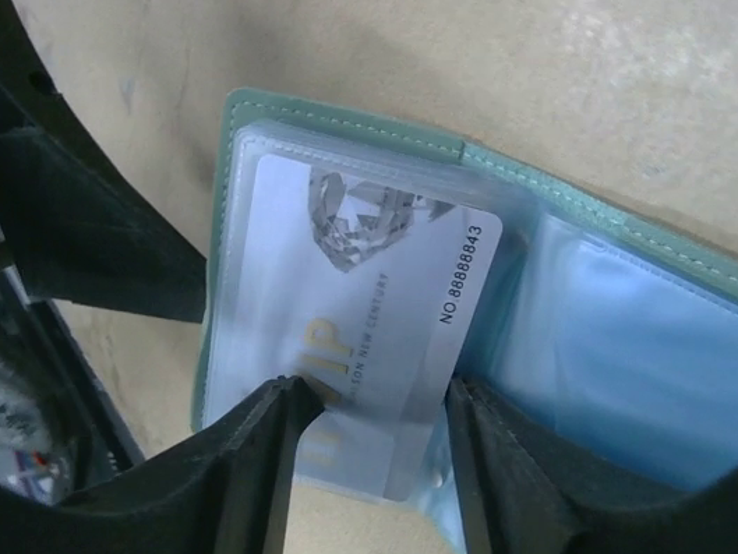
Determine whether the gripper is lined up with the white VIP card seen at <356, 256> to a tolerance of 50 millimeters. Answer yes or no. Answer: Yes.
